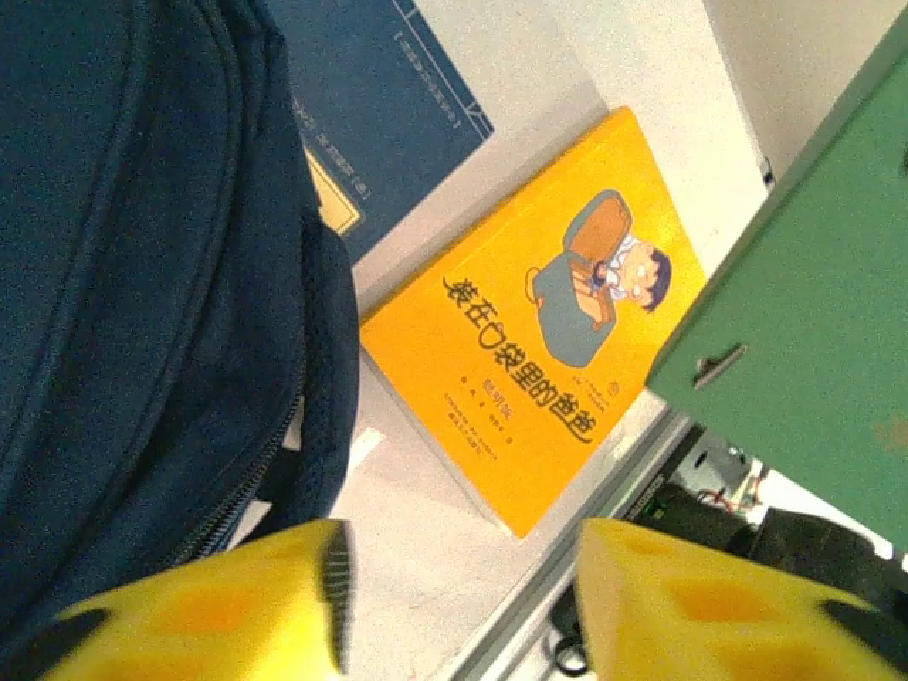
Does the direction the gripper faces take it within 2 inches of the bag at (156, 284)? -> Nope
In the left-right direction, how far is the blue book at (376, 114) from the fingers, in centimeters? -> Left: 3.8 centimeters
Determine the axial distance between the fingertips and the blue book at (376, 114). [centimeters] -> Around 20.1 centimeters
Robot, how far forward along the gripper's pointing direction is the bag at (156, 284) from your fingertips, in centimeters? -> Around 11.7 centimeters
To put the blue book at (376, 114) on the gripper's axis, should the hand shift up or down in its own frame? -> Up
